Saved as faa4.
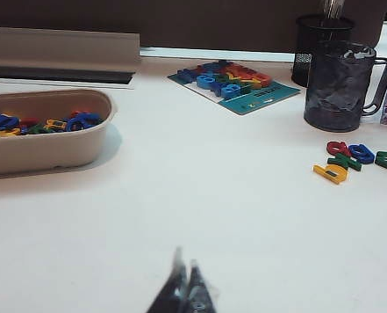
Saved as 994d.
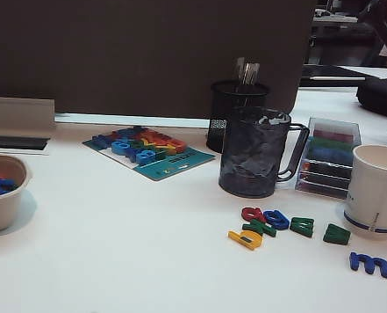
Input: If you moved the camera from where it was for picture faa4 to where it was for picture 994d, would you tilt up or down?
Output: up
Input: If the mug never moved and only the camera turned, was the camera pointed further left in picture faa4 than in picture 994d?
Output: yes
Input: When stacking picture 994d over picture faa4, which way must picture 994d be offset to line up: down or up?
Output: up
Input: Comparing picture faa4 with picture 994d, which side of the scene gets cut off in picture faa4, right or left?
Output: right
